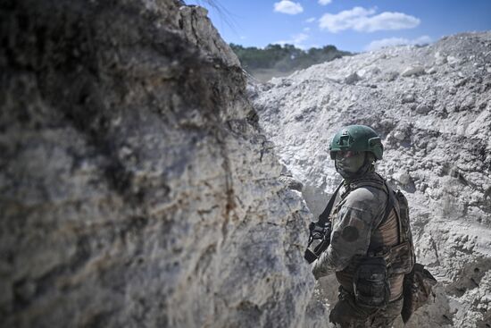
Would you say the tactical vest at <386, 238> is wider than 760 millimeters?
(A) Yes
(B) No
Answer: B
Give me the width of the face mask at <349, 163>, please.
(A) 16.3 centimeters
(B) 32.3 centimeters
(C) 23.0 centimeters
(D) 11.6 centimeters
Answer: A
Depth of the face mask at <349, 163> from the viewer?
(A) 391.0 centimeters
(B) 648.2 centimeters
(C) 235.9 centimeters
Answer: C
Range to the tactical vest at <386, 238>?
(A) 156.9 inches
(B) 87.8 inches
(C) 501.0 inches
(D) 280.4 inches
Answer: B
